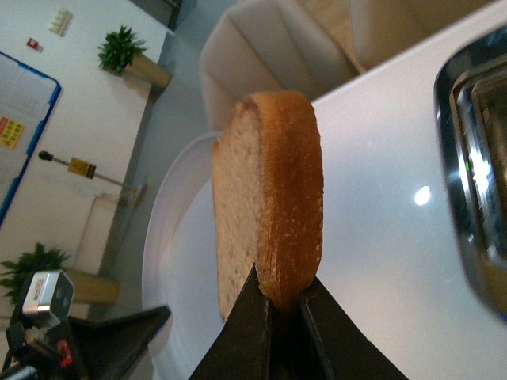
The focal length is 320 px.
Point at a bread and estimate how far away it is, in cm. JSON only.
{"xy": [266, 156], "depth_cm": 8.2}
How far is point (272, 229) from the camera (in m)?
0.08
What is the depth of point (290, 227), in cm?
7.8
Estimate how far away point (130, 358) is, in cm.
24.8
